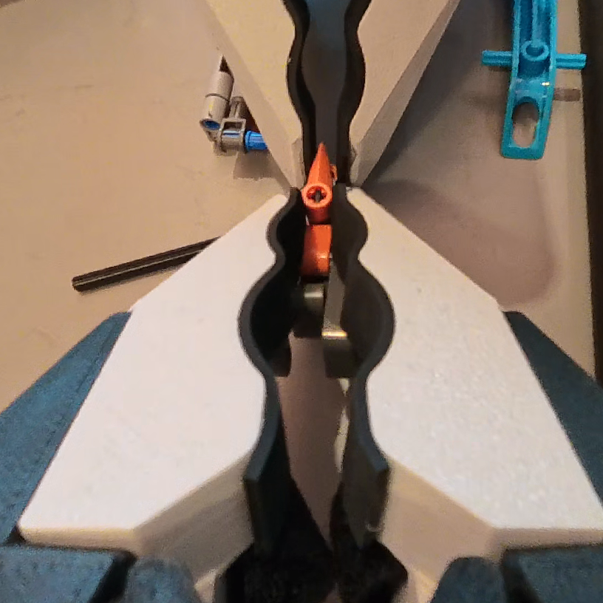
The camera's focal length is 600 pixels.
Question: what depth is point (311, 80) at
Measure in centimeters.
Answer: 18.6 cm

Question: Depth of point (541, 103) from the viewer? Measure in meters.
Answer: 0.162 m

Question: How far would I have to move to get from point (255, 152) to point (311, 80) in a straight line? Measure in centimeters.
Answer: 3.1 cm

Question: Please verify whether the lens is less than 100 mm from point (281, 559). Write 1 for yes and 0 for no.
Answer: 0

